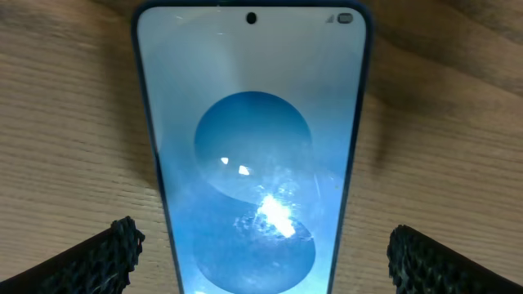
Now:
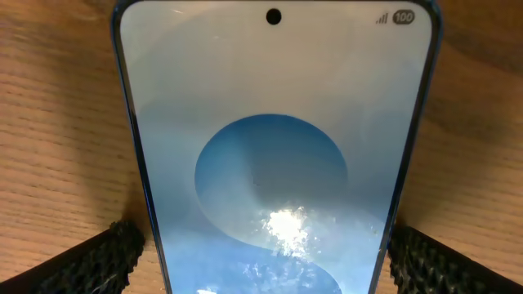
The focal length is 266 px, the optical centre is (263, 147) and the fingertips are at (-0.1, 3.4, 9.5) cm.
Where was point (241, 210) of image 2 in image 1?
[230, 170]
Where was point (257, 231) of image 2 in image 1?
[244, 188]
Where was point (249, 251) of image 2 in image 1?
[238, 206]
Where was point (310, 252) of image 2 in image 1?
[287, 205]
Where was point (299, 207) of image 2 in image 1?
[276, 167]
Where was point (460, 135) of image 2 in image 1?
[400, 109]
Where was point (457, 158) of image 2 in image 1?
[399, 127]
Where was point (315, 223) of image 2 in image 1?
[289, 180]
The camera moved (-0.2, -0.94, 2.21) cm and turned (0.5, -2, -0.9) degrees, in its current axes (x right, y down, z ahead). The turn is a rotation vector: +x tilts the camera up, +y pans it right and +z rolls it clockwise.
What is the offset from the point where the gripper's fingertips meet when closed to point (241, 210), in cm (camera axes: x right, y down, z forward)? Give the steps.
Match in image 1: (230, 170)
Lens distortion: small
Corrected for the turn = (230, 170) rotated by (-0.5, 2, 0.9) degrees = (239, 172)
Parallax in y = 172 - 210 = -38 px
Pixels from centre = 172 - 147 = 25 px
Depth = (focal length * move down - pixels from centre * move ahead) / parallax = (266 * (-0.94) - 25 * 2.21) / (-38) = (-250.04 - 55.25) / (-38) = -305.29 / (-38) = 8.0 cm
Right of the camera = (x - centre x) * depth / focal length = (241 - 263) * 8.0 / 266 = -0.7 cm
Down from the camera = (y - centre y) * depth / focal length = (210 - 147) * 8.0 / 266 = 1.9 cm
From the fingertips = (right, down, depth) - fingertips = (-0.7, 1.9, 8.0) - (-0.1, 3.4, 9.5) = (-0.6, -1.5, -1.5) cm
Between the fingers? no
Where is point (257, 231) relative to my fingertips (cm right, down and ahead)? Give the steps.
Match in image 1: (244, 188)
Lens distortion: small
Corrected for the turn = (244, 188) rotated by (-0.5, 2, 0.9) degrees = (253, 190)
Parallax in y = 190 - 231 = -41 px
Pixels from centre = 190 - 147 = 43 px
Depth = (focal length * move down - pixels from centre * move ahead) / parallax = (266 * (-0.94) - 43 * 2.21) / (-41) = (-250.04 - 95.03) / (-41) = -345.07 / (-41) = 8.4 cm
Right of the camera = (x - centre x) * depth / focal length = (257 - 263) * 8.4 / 266 = -0.2 cm
Down from the camera = (y - centre y) * depth / focal length = (231 - 147) * 8.4 / 266 = 2.7 cm
From the fingertips = (right, down, depth) - fingertips = (-0.2, 2.7, 8.4) - (-0.1, 3.4, 9.5) = (-0.1, -0.7, -1.1) cm
Between the fingers? maybe
